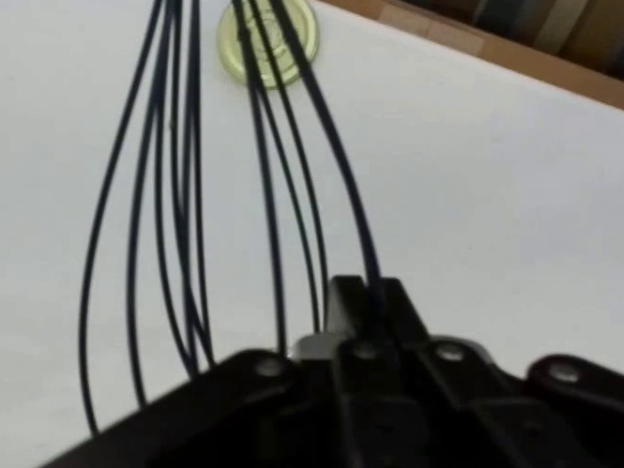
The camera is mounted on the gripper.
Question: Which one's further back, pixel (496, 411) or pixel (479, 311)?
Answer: pixel (479, 311)

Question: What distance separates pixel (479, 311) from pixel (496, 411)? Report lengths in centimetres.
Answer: about 34.5 cm

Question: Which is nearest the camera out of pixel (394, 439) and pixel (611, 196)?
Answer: pixel (394, 439)

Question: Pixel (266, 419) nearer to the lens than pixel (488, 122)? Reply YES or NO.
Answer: YES

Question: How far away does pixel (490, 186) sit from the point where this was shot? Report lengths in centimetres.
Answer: about 43.7 cm

